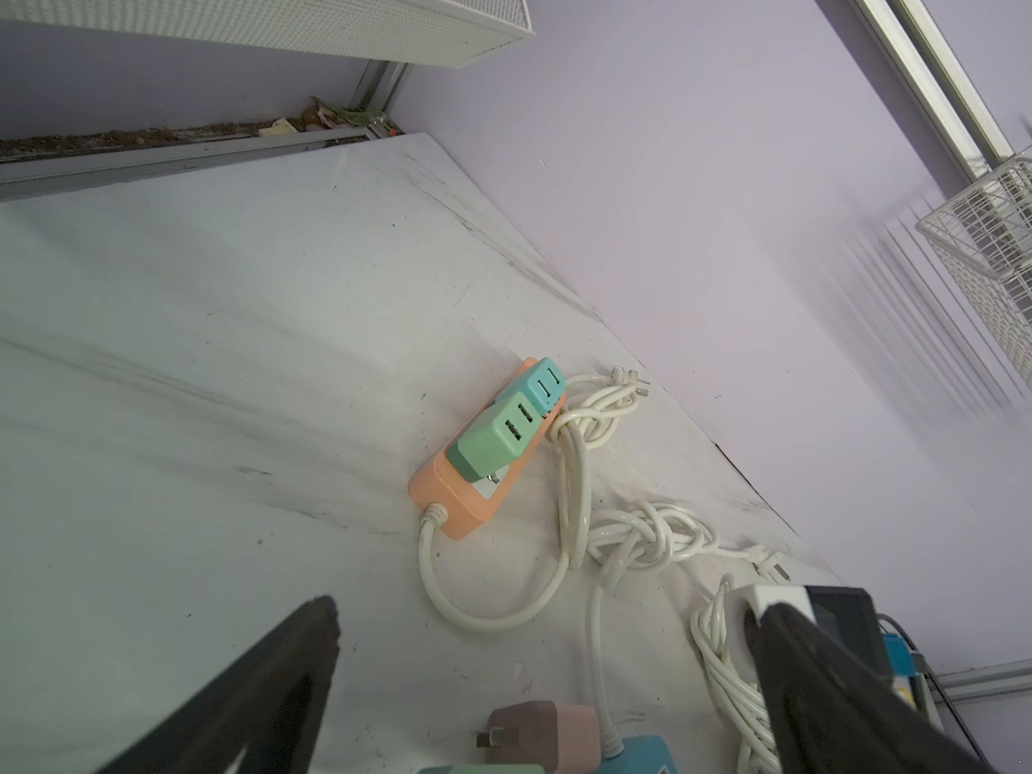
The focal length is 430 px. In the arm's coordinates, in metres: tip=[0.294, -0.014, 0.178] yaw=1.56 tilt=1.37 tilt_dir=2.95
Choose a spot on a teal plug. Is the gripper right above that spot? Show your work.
Teal plug: pixel (540, 382)
Where the gripper would land: (292, 750)
Error right in the picture: about 0.056 m
Error up in the picture: about 0.180 m
Picture right, in the arm's axes = (cos(yaw), sin(yaw)) = (cos(1.56), sin(1.56)) = (0.011, 1.000)
Picture up, in the arm's axes = (-sin(yaw), cos(yaw)) = (-1.000, 0.011)
Move = error right * picture right + error up * picture up = 0.056 * (0.011, 1.000) + 0.180 * (-1.000, 0.011) = (-0.179, 0.058) m
Target = tip + move = (0.294, -0.014) + (-0.179, 0.058) = (0.115, 0.044) m
Distance to move = sqrt((-0.179)^2 + 0.058^2) = 0.188 m
Lined up (within 0.02 m)? 0.188 >= 0.02, so no
